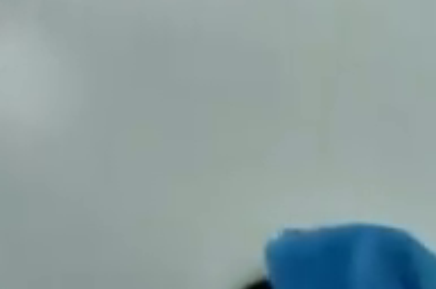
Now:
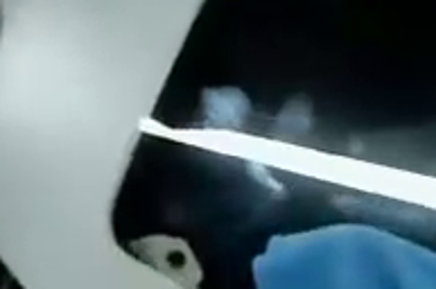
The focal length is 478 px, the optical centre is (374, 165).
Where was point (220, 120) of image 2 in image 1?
out of view
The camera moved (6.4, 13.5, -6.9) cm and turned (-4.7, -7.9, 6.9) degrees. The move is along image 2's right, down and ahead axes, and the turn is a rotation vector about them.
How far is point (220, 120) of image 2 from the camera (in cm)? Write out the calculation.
Match in image 1: out of view, so can't triangulate
Estimated depth ≈ 19.1 cm
